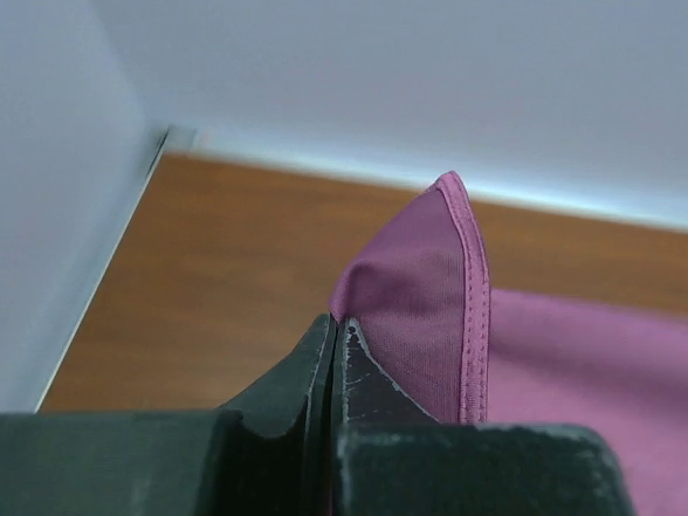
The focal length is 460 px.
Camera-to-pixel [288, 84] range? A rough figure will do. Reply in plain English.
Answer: Roughly 53 cm.
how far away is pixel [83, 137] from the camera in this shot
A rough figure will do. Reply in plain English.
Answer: Looks like 49 cm.
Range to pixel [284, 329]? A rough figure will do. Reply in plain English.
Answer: Depth: 49 cm.
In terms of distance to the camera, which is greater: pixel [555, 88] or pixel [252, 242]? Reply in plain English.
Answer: Pixel [252, 242] is further.
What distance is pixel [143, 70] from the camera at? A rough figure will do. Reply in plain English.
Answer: 55 cm or so.
